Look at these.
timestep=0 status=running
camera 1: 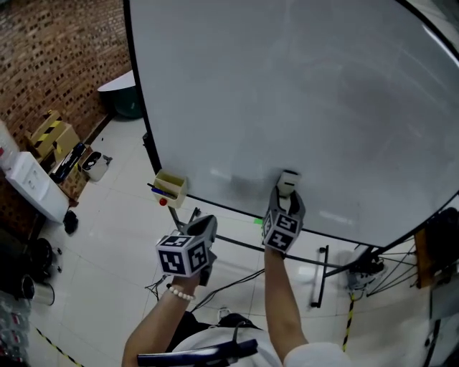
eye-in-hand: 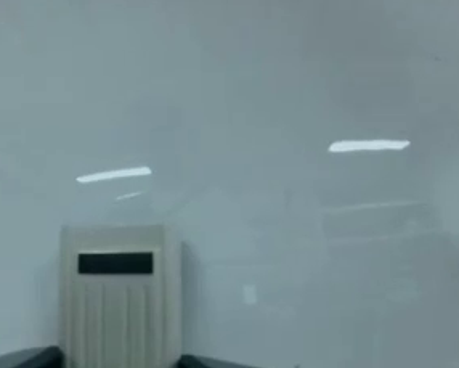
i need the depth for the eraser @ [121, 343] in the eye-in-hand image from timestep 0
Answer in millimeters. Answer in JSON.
{"result_mm": 73}
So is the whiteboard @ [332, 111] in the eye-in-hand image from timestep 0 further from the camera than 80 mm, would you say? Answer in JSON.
{"result": true}
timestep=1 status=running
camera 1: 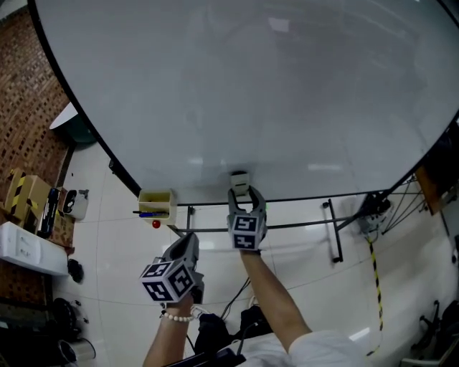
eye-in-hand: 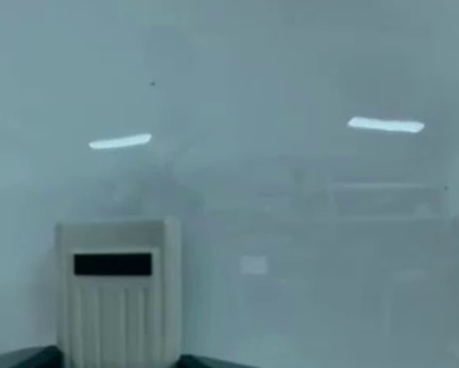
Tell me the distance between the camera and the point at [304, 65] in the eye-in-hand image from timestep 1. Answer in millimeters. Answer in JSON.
{"result_mm": 159}
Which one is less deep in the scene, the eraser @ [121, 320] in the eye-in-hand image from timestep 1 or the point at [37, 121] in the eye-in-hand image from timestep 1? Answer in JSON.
{"result": "eraser @ [121, 320] in the eye-in-hand image from timestep 1"}
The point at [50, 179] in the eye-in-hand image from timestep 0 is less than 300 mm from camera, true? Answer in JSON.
{"result": true}
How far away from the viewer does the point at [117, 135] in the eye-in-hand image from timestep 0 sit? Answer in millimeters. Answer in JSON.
{"result_mm": 147}
